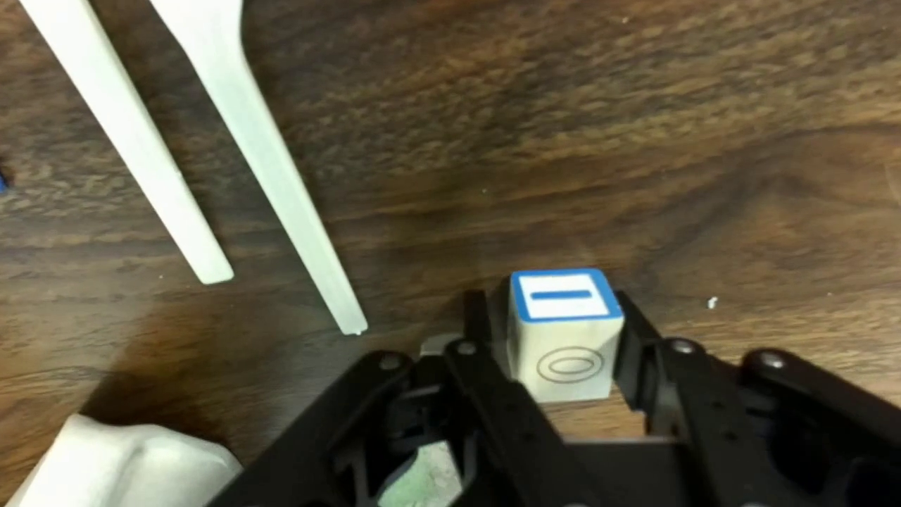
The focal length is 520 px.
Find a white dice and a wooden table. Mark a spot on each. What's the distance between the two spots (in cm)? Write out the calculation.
White dice: at (566, 359), depth: about 15.0 cm
Wooden table: at (761, 175), depth: about 15.5 cm
Gap across the image: about 8.0 cm
Depth gap = 15.5 - 15.0 = 0.5 cm
Total distance = sqrt(gap across the image^2 + depth gap^2) = sqrt(8.0^2 + 0.5^2) = 8.0 cm
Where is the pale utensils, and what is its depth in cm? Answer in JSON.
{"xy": [270, 161], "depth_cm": 13.7}
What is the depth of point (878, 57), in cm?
13.9
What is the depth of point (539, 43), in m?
0.13
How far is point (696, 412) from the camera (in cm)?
9.5
